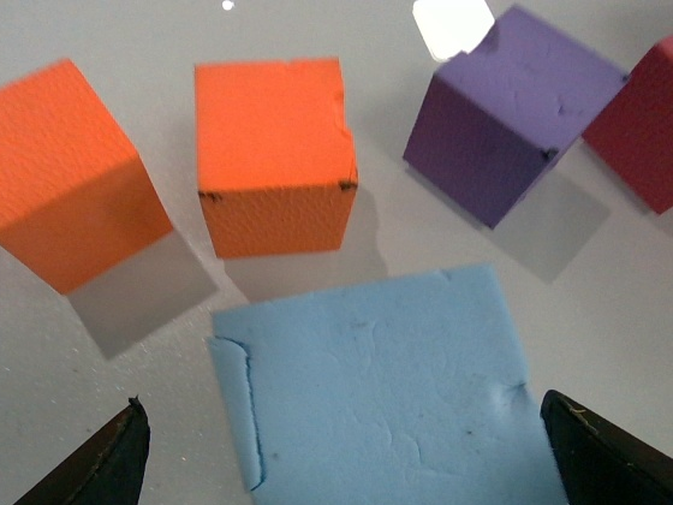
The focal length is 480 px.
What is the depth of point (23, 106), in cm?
17.8
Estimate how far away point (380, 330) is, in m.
0.092
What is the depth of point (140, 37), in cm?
26.3
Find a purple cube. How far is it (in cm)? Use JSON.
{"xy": [506, 107], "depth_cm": 18.6}
